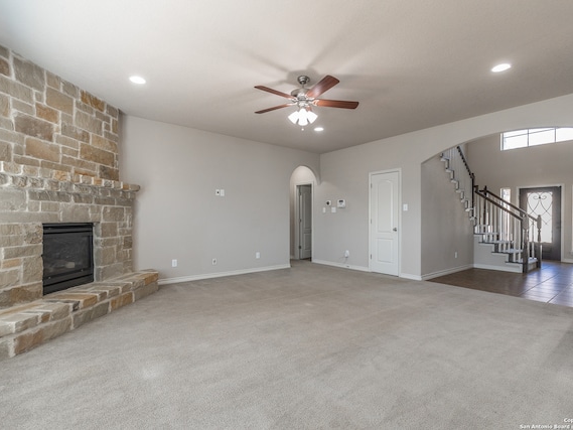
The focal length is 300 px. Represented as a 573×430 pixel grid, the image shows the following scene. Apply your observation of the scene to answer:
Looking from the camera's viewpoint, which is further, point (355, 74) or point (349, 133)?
point (349, 133)

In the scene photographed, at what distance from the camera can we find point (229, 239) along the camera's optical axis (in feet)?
19.5

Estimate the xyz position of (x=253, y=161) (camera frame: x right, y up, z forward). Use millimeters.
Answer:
(-698, 1118, 6291)

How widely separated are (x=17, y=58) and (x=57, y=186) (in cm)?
132

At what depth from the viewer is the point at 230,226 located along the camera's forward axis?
5948mm

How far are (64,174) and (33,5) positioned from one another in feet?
5.36

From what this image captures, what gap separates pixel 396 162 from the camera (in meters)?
5.98

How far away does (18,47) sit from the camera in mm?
2897

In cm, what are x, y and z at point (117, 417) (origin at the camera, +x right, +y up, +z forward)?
(-100, -119, 177)

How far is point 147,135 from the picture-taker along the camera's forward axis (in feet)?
16.2

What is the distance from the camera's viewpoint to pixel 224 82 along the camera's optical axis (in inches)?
139

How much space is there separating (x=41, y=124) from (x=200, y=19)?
2.26 meters

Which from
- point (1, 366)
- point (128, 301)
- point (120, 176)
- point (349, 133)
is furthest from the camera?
point (349, 133)

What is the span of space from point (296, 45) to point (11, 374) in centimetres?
355

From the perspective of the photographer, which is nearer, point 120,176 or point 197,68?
point 197,68

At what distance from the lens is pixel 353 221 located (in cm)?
679

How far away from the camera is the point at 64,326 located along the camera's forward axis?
2.98m

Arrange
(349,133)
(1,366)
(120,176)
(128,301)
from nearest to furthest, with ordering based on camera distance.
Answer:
(1,366) → (128,301) → (120,176) → (349,133)

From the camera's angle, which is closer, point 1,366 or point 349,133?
point 1,366

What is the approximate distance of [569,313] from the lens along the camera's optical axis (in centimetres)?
365

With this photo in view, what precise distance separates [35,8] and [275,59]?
1972mm

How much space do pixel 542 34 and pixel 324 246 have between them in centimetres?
548

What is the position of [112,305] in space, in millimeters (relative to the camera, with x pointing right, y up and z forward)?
(-2125, -1104, 3650)
